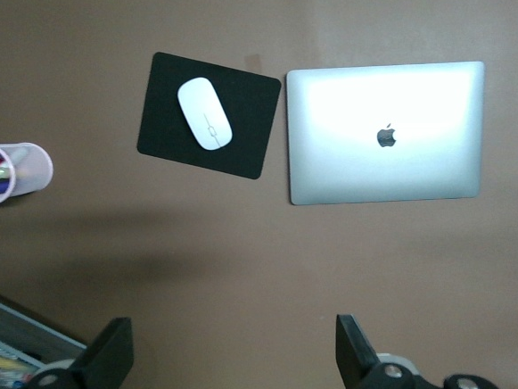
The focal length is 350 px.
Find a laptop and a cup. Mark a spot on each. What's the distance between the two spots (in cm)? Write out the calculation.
Laptop: pixel (381, 133), depth ≈ 53.9 cm
Cup: pixel (32, 173), depth ≈ 52.4 cm
Offset across the image ≈ 54.1 cm
Depth offset = 53.9 - 52.4 = 1.5 cm
Distance = √(offset across the image² + depth offset²) = √(54.1² + 1.5²) = 54.1 cm
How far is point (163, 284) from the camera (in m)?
0.590
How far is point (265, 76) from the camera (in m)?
0.537
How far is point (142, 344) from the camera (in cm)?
60.7
